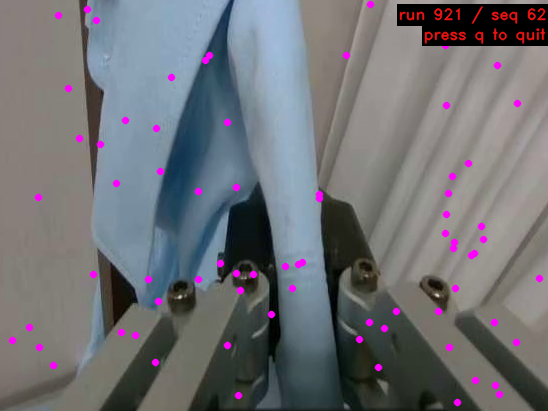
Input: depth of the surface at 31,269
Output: 409 millimetres.
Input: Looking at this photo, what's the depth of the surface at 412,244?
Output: 497 millimetres.
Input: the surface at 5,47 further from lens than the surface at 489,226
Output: No.
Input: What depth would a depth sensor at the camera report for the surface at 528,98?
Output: 373 millimetres.
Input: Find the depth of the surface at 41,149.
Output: 354 millimetres.
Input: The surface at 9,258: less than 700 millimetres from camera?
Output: Yes.
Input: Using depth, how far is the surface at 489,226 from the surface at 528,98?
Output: 120 millimetres.
